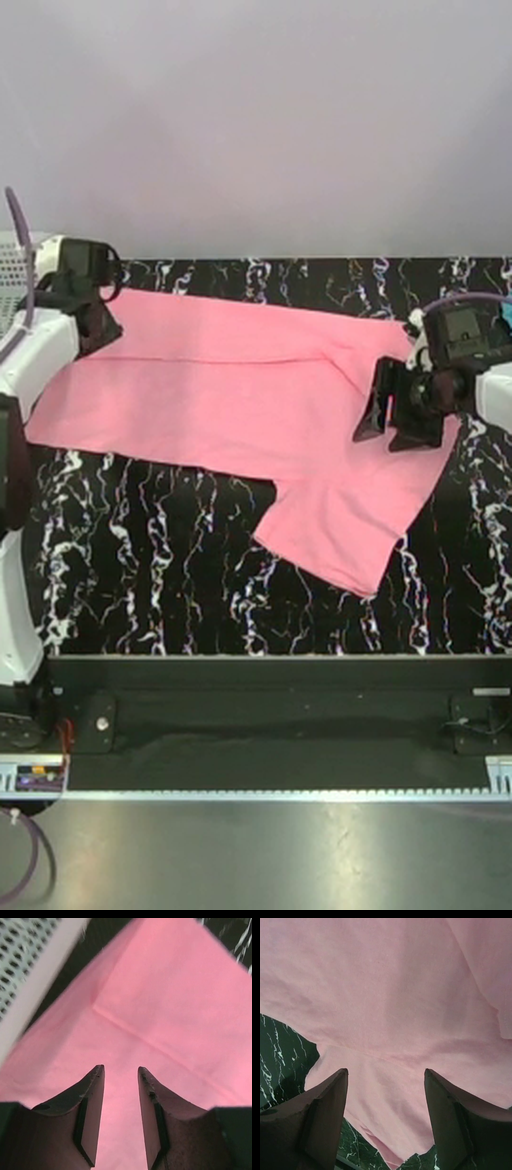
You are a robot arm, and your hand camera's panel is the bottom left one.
Input: Let me know the depth of pixel (55, 935).
Output: roughly 12.3 centimeters
Input: What is the distance between the camera and pixel (243, 1016)?
Output: roughly 25.7 centimeters
Input: Depth to pixel (10, 935), please.
Output: roughly 20.8 centimeters
